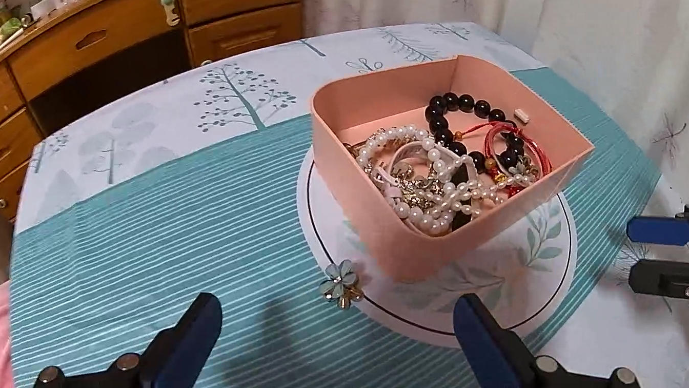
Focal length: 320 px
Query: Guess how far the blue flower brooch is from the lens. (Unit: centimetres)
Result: 15.6 centimetres.
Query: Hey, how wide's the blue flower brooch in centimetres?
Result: 2.0 centimetres.
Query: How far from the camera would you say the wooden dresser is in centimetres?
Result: 56.9 centimetres.
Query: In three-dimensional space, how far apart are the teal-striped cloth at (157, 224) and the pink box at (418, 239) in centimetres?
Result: 15.7 centimetres.
